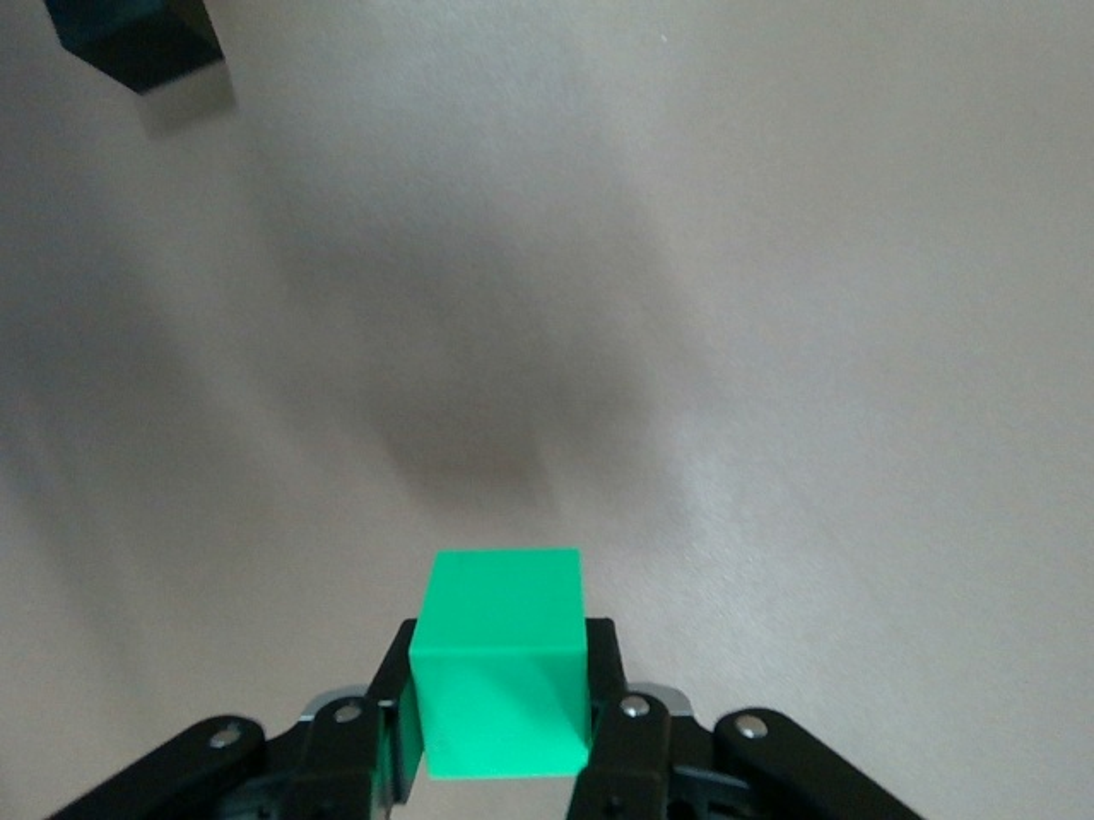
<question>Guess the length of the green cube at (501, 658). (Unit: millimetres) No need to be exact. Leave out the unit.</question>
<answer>48</answer>
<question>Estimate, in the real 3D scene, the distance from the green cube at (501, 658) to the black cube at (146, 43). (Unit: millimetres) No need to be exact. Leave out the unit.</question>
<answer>231</answer>
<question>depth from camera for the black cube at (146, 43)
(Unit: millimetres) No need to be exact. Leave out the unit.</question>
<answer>218</answer>
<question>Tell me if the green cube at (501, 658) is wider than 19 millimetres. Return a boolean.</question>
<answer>True</answer>
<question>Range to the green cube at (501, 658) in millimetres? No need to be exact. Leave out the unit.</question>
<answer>125</answer>
